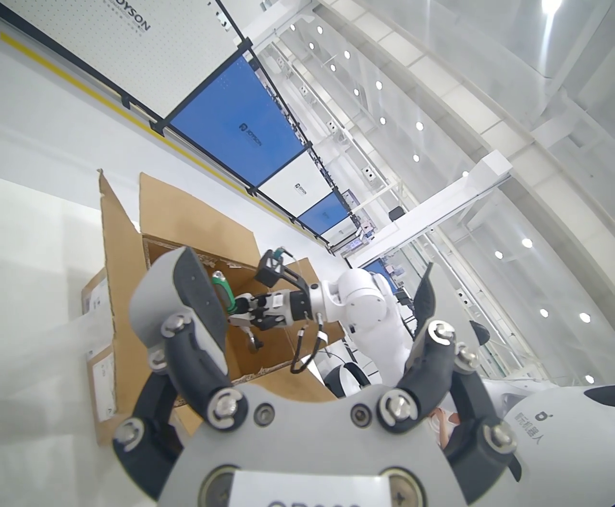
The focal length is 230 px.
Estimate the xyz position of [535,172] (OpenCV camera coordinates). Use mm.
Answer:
(3906, -1427, 3773)

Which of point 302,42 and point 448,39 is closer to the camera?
point 448,39

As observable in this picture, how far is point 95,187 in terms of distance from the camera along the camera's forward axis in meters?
1.224

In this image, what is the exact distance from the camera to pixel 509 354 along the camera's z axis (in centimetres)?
582.9

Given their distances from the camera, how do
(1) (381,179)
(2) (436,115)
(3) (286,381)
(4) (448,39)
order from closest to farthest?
(3) (286,381) → (4) (448,39) → (2) (436,115) → (1) (381,179)

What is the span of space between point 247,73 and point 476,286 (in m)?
7.174

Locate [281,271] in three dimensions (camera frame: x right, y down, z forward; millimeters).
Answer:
(-52, 28, 374)

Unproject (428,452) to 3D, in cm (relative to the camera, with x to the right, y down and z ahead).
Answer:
(2.7, 4.6, 5.0)

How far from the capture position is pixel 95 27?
1.340m

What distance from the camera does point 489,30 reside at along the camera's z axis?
10.664 ft

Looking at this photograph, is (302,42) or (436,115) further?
(302,42)

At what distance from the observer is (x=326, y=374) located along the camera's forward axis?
7.341 feet

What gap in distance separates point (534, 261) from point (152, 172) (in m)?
6.815

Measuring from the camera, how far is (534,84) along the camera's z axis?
3174mm

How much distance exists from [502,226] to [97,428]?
22.110ft

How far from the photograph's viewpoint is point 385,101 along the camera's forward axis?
5.833 m

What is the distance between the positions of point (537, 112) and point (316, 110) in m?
4.883

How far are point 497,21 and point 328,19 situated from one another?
4.440 meters

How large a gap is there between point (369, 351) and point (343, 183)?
258.51 inches

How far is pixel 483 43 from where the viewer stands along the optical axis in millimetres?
3467

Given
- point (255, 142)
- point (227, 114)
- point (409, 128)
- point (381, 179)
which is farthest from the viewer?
point (381, 179)

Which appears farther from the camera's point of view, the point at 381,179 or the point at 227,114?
the point at 381,179

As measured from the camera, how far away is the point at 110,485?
0.249 m
